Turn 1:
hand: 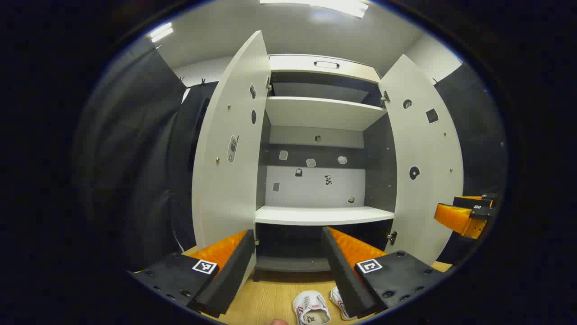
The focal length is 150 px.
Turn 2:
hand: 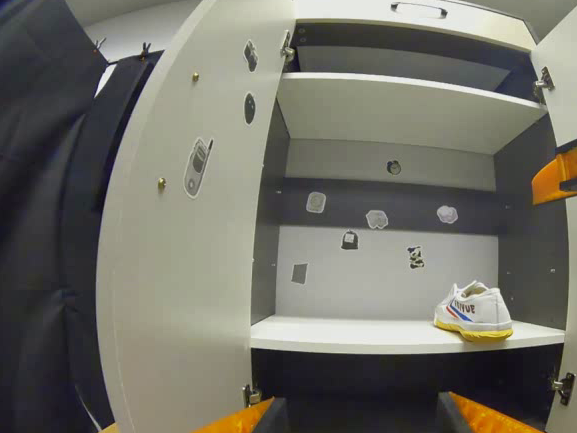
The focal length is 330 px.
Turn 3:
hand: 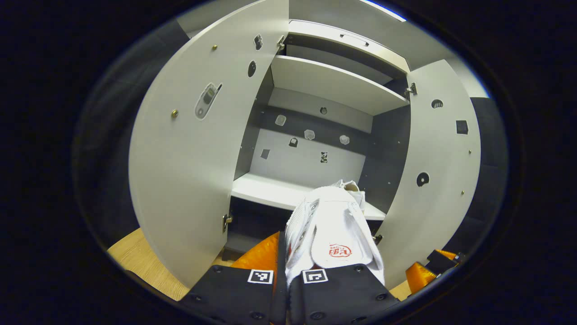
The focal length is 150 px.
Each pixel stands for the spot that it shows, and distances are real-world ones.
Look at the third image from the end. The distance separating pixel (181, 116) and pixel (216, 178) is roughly 1053 millimeters.
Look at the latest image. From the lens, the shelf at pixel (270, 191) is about 425 millimeters away.
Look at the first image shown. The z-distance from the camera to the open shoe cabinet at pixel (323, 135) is 715 millimeters.
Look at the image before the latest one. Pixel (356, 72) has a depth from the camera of 686 millimeters.
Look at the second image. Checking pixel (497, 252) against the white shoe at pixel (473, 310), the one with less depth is the white shoe at pixel (473, 310).
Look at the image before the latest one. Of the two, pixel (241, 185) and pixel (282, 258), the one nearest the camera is pixel (241, 185).
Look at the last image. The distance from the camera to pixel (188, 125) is 127 millimeters.
